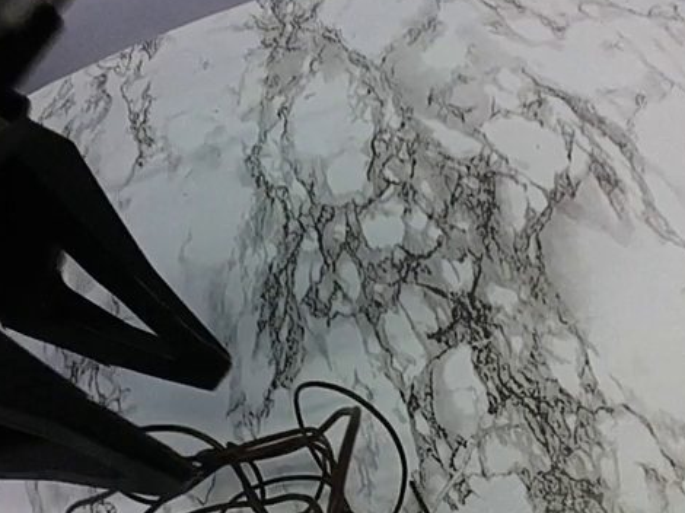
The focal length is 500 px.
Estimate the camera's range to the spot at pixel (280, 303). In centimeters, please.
23.7
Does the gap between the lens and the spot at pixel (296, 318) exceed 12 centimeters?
Yes.
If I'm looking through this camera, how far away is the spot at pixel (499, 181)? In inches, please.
10.0
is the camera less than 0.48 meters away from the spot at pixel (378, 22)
Yes.
